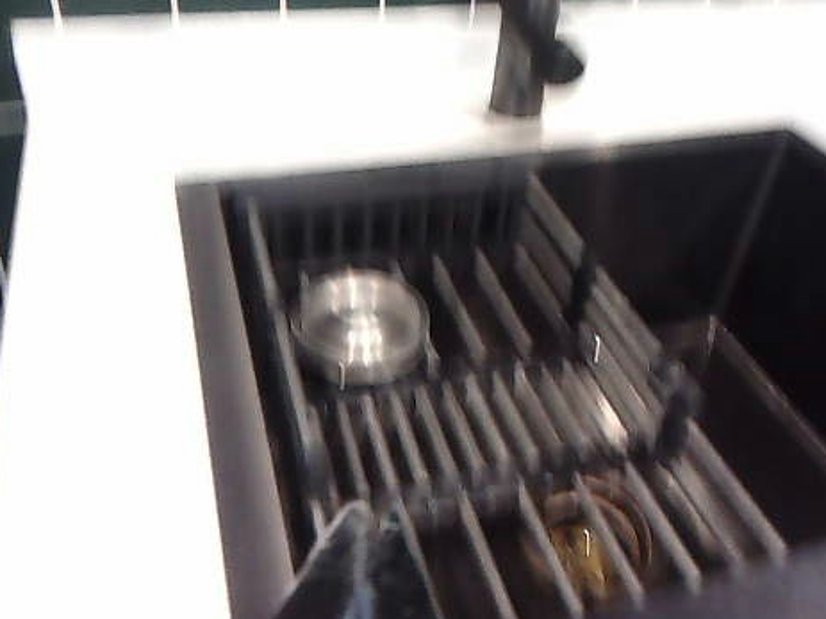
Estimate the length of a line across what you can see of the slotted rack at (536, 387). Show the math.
True span ≈ 19.5 cm
Opposite edges: (294, 436), (668, 360)
Span in the image = √((668 - 294)² + (436 - 360)²) = 382 px
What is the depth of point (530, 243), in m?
0.581
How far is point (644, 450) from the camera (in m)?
0.448
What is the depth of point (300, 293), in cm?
51.6
